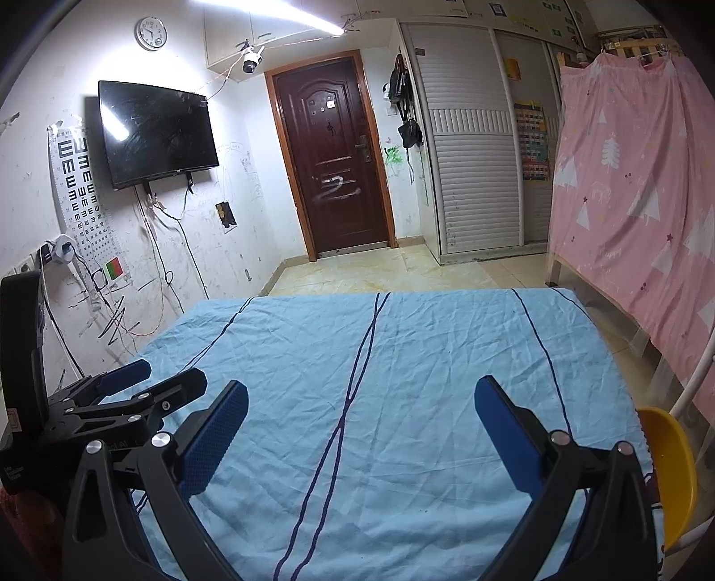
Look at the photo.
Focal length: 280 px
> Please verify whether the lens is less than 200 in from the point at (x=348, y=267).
yes
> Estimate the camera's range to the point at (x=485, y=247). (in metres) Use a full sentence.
The camera is separated from the point at (x=485, y=247) by 2.053 m.
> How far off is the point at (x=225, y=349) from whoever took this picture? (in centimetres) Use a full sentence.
In camera coordinates, the point at (x=225, y=349) has a depth of 29.8 cm.
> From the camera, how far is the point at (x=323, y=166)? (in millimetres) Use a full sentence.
In camera coordinates, the point at (x=323, y=166) has a depth of 2344 mm.
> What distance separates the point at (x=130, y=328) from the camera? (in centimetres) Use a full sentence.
Along the camera's viewing axis, the point at (x=130, y=328) is 83.2 cm out.
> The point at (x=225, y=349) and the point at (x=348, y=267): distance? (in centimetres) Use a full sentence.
The distance separating the point at (x=225, y=349) and the point at (x=348, y=267) is roughly 220.8 cm.
